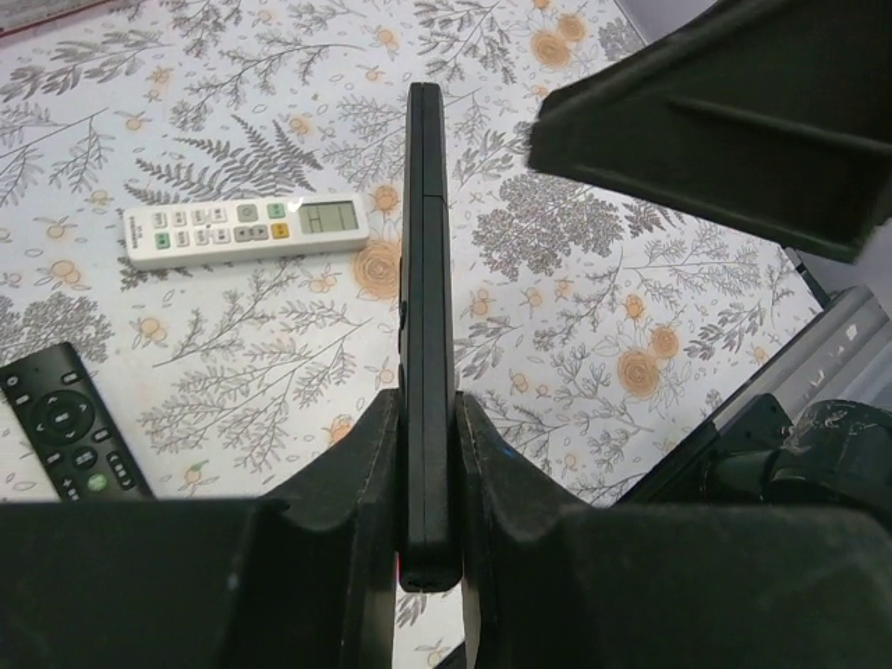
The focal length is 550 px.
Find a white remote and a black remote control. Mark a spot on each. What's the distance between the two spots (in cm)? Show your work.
White remote: at (200, 233), depth ≈ 33.2 cm
Black remote control: at (50, 393), depth ≈ 29.1 cm
Difference in the image plane ≈ 11.3 cm
Depth difference = 33.2 - 29.1 = 4.1 cm
Straight-line distance = √(difference in the image plane² + depth difference²) = √(11.3² + 4.1²) = 12.0 cm
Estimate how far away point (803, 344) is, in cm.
50.7
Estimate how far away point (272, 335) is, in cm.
35.1
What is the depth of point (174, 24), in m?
0.38
